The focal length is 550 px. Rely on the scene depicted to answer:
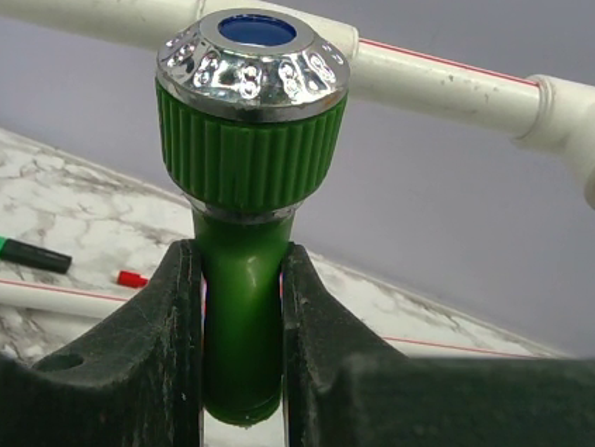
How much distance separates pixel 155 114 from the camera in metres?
0.728

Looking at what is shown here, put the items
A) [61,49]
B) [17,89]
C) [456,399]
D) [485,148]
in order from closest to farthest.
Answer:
[456,399], [485,148], [61,49], [17,89]

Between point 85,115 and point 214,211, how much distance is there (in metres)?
0.716

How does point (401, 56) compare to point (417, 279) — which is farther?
point (417, 279)

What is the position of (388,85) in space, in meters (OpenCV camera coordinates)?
(0.037, -0.056, 0.222)

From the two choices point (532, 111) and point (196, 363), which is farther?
point (532, 111)

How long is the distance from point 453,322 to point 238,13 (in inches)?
26.62

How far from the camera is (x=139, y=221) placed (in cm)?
70.5

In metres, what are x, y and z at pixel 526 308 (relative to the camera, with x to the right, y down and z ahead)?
(0.296, 0.109, 0.735)

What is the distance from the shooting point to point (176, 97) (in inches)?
3.85

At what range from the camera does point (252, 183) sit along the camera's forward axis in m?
0.107

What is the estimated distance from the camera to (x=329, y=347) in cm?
8.1

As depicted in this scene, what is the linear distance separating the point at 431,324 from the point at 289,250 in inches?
24.34

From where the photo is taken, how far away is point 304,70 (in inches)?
3.93

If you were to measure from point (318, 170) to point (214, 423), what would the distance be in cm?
44.7

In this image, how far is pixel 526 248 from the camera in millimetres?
692

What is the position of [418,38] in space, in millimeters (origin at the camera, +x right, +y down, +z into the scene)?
(131, -200, 591)

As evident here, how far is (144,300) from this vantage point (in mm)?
102

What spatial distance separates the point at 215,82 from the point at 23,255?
569 millimetres

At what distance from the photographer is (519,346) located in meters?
0.732

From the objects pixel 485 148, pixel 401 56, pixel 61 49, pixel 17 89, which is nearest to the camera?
pixel 401 56

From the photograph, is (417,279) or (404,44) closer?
(404,44)
